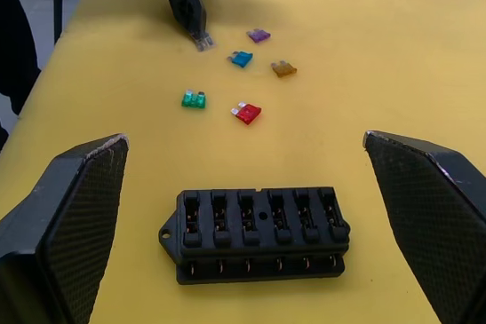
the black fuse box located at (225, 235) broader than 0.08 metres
No.

